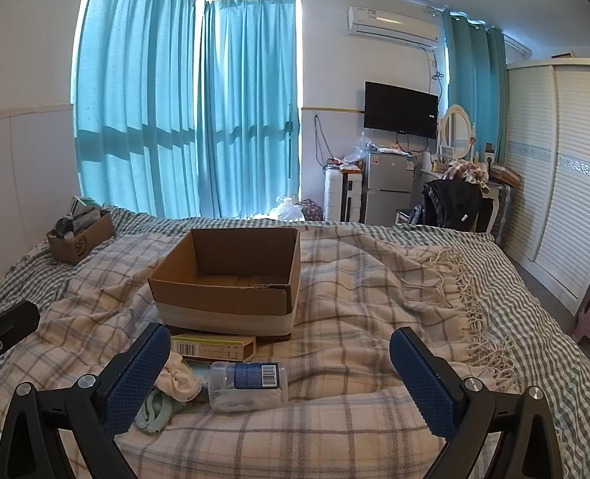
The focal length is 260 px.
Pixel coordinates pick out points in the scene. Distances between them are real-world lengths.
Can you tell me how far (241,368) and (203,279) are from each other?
1.006 feet

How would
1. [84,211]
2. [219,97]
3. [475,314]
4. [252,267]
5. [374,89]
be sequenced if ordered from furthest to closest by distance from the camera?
[219,97] > [374,89] > [84,211] > [252,267] > [475,314]

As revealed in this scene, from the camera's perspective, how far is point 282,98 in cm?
221.1

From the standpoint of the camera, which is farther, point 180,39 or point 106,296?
point 180,39

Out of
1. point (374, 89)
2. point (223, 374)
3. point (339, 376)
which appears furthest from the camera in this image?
point (374, 89)

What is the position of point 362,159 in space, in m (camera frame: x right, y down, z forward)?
(0.556, -0.662, 2.064)

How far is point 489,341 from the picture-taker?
0.326 metres

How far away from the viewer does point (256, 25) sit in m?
1.883

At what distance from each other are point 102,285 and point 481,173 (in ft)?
5.891

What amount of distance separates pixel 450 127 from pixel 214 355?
266.8 cm

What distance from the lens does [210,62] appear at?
78.36 inches

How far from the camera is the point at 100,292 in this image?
0.426 metres

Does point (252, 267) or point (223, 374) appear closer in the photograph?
point (223, 374)

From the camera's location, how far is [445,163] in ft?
6.824

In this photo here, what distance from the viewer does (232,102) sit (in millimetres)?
2193

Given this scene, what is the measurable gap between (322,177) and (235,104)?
1078 mm

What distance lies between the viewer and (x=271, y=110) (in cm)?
225.1

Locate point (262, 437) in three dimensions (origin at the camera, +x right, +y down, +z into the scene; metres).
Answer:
(-0.029, 0.185, 0.196)

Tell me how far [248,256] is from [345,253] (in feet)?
0.696

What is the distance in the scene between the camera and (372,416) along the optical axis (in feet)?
0.722

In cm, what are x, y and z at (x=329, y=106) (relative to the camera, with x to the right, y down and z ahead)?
(31.9, -118.9, 213.5)

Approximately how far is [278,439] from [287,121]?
97.28 inches

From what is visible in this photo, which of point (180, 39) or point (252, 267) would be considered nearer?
point (252, 267)
